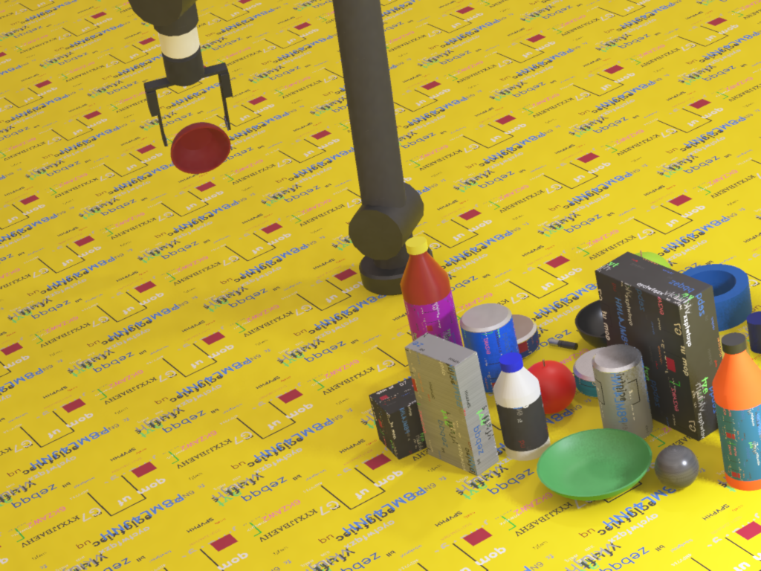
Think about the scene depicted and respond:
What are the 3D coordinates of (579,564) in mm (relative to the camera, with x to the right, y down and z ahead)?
(245, 344, 2577)

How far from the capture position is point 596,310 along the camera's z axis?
303.0 cm

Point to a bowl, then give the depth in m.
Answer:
[594, 464], 2.747 m

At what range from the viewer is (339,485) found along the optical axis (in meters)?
2.828

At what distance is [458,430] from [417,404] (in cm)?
9.0

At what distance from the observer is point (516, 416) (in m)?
2.759

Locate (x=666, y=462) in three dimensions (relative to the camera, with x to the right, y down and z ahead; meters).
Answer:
(0.361, 0.223, 2.642)

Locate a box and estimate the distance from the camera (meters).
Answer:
(666, 337), 2.705 meters

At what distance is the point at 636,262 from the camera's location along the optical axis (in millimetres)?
2765

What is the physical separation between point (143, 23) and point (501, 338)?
1.842 m

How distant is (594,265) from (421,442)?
0.508m

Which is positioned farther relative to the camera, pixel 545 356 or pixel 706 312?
pixel 545 356

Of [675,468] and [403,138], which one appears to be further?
[403,138]

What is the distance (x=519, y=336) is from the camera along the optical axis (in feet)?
9.855

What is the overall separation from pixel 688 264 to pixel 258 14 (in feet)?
5.056

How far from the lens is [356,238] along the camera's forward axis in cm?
322.6

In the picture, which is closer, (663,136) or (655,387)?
(655,387)

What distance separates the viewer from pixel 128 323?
334.2cm

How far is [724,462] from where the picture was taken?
2.649 meters
